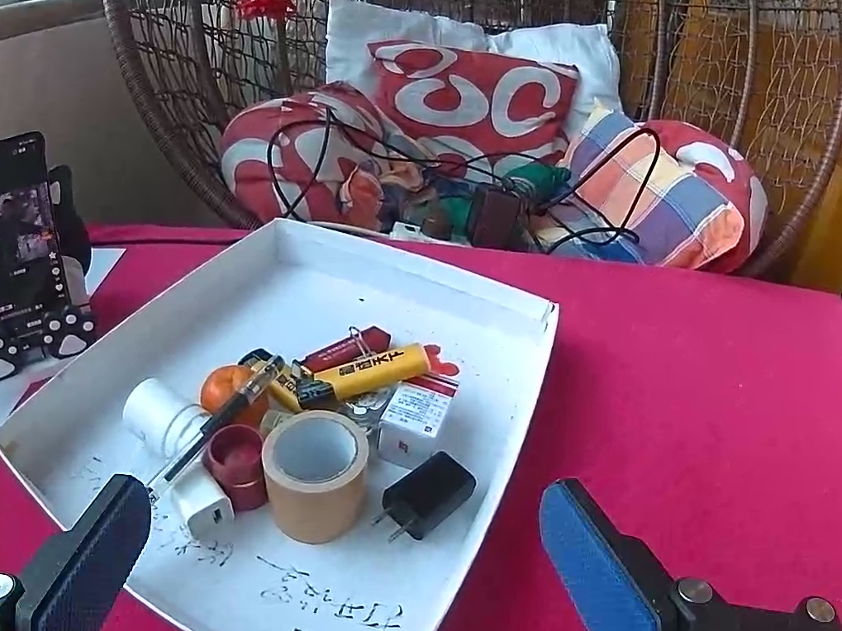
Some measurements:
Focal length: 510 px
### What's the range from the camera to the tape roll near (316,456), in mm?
About 245mm

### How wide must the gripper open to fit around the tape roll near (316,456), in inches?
About 1.8in

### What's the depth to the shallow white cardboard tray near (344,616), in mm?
About 214mm

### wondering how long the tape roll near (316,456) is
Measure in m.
About 0.065m

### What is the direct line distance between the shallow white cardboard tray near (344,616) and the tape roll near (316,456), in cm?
About 8.0cm

